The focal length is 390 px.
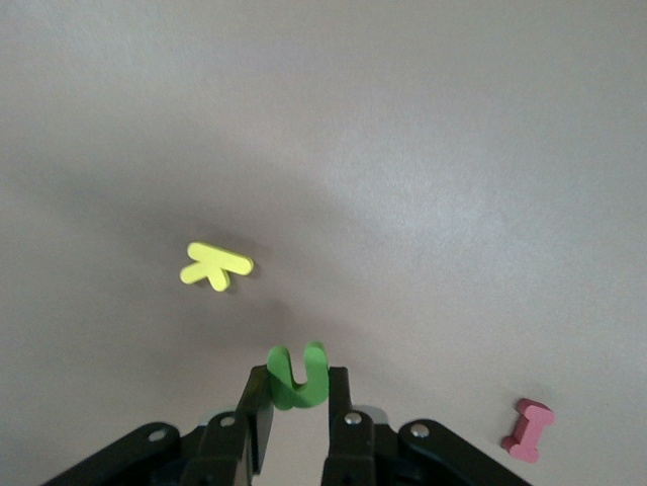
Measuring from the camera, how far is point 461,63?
0.196 m

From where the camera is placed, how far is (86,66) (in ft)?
0.646

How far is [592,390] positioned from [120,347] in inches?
10.28

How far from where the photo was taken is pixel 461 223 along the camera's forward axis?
0.673 ft

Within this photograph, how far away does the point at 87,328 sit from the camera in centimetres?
21.1

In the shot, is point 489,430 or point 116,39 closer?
point 116,39

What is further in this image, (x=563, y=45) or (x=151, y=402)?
(x=151, y=402)

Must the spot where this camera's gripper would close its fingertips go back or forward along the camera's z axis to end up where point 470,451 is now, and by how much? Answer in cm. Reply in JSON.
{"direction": "back", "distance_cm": 6.4}

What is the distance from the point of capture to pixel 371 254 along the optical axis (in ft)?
0.679

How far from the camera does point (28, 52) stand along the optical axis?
19.6cm

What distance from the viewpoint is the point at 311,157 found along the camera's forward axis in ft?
0.662

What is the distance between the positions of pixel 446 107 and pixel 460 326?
0.115 metres

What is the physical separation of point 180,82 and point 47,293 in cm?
13.3

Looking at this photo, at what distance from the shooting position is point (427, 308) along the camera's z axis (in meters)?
0.210

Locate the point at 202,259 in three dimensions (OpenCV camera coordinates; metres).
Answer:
(-0.063, 0.008, 0.200)

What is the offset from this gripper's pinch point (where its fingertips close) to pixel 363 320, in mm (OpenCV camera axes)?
(31, -19, 47)

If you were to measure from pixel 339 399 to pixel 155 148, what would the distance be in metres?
0.155

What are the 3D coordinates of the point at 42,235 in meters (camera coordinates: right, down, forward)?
(-0.150, -0.005, 0.206)

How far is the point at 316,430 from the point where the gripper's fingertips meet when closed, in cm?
6.9

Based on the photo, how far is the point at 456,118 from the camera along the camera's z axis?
0.654 feet

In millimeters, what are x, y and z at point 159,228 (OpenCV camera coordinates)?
(-88, -9, 205)

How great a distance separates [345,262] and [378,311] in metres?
0.032

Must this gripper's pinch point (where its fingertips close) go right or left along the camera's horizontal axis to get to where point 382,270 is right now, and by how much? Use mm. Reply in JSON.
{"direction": "right", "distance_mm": 41}

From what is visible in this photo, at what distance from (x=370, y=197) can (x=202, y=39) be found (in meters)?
0.116

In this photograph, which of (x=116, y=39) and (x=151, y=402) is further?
(x=151, y=402)
